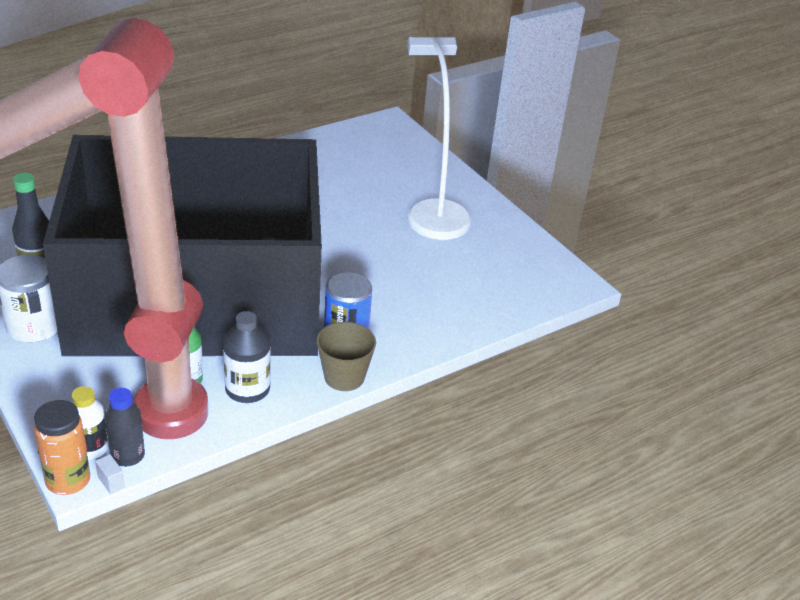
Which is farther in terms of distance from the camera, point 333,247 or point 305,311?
point 333,247

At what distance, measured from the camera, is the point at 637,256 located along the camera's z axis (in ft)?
11.352

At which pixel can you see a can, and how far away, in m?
(348,299), 1.704 m

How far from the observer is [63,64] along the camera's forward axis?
413.7 centimetres

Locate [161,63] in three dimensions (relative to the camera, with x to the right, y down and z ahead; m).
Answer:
(-0.277, -0.274, 1.273)

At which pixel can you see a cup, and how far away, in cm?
(345, 347), 173.3 cm

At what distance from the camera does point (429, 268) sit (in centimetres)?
195.9

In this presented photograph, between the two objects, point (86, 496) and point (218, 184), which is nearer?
point (86, 496)

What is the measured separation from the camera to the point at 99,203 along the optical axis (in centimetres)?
187.9

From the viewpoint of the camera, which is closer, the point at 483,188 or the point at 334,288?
the point at 334,288

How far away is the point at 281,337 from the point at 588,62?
1.460 meters

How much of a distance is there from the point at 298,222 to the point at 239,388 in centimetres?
40.3

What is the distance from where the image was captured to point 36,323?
1.707m

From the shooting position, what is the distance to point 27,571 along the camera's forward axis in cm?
239.1

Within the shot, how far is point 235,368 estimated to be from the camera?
162.4 cm

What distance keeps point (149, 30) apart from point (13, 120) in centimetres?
20.5

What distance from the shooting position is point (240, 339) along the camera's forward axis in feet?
5.263

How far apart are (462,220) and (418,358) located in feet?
1.243

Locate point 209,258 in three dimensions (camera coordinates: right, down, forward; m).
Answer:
(-0.281, -0.061, 1.618)
